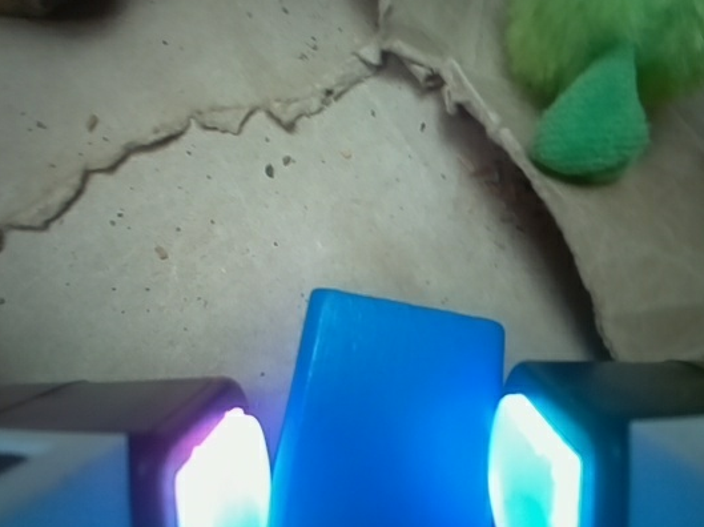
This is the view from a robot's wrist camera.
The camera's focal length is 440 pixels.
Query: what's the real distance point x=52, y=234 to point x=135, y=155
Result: 2.0 cm
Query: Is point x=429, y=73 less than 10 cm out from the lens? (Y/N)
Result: Y
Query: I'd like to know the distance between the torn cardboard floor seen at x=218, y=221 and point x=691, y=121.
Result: 10.8 cm
